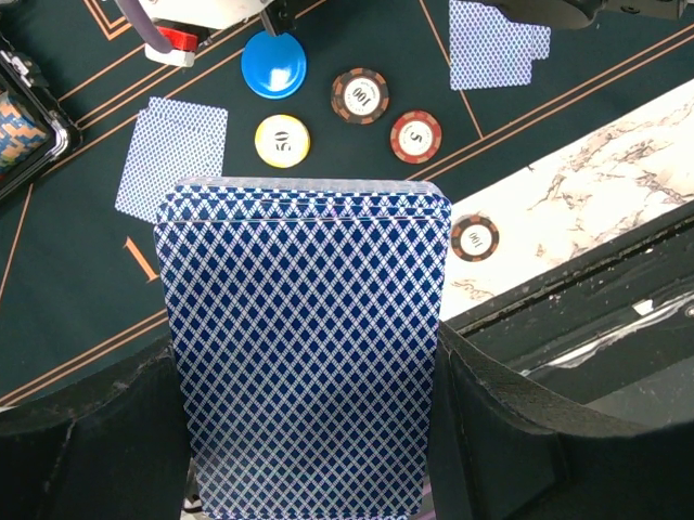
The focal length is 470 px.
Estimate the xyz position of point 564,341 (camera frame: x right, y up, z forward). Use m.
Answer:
(0.205, -0.078, 0.446)

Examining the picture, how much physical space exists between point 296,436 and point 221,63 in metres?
0.325

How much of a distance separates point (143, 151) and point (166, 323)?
0.155 meters

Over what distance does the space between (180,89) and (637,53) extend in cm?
35.9

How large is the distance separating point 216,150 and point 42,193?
0.506 ft

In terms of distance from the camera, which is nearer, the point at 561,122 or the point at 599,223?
the point at 561,122

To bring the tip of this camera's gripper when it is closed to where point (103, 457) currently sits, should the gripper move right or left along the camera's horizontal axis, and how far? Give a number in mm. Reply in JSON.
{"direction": "left", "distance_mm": 27}

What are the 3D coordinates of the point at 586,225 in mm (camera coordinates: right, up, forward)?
(208, 30, 413)

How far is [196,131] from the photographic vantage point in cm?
37.8

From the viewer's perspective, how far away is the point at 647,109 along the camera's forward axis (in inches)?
15.11

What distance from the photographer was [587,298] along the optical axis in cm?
43.4

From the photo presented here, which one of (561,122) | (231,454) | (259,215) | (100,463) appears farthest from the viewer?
(561,122)

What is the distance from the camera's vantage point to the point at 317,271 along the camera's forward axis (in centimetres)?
10.4

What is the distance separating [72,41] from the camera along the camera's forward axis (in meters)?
0.356

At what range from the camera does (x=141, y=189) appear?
0.391 meters

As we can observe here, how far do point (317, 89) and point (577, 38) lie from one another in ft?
0.672

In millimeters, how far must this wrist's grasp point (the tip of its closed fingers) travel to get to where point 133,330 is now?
341

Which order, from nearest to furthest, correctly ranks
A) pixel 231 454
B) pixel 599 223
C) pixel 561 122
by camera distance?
pixel 231 454 < pixel 561 122 < pixel 599 223

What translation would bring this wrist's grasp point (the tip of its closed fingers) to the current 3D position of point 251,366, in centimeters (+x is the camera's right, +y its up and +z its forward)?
(-1.3, -0.5, -3.6)

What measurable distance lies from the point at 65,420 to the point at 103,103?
1.216 ft

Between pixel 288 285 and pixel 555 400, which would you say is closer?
pixel 555 400

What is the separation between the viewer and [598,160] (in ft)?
1.297

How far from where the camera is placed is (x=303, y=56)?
0.359m

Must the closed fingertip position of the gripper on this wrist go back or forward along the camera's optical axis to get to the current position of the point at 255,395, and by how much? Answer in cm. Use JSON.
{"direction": "back", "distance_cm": 3.3}

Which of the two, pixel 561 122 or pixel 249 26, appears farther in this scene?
pixel 561 122

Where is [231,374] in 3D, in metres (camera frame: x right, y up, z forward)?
(-0.028, -0.028, 0.113)

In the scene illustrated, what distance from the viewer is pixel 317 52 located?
0.363 meters
